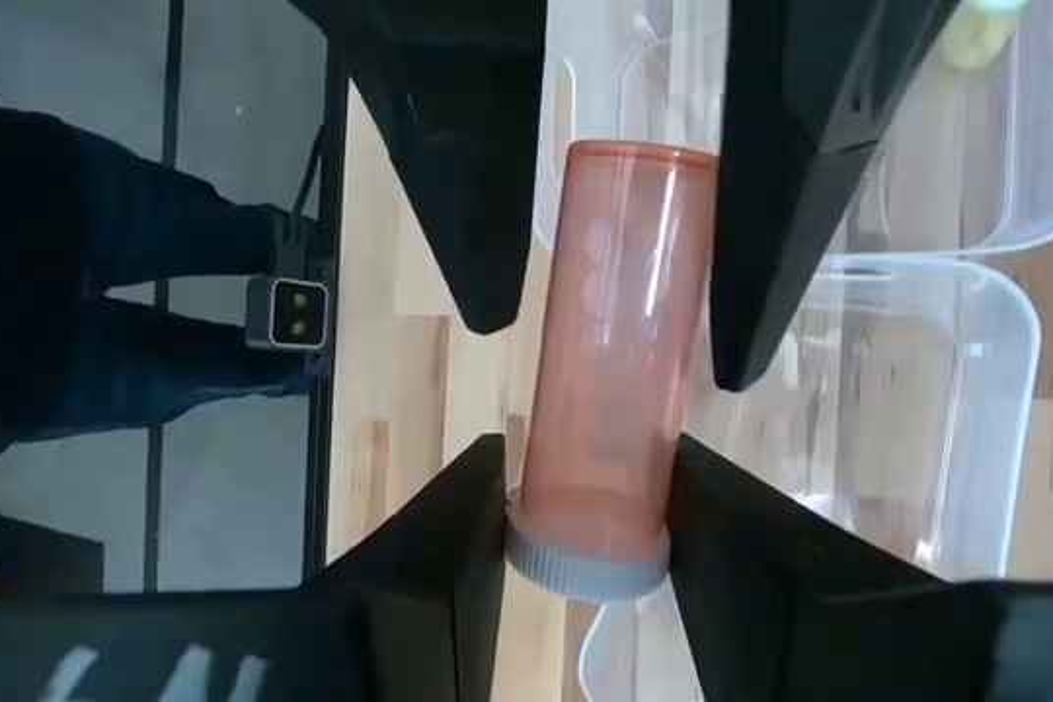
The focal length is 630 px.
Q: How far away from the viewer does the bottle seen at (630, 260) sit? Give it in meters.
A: Estimated at 0.084 m.
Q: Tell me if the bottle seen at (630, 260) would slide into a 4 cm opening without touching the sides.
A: yes
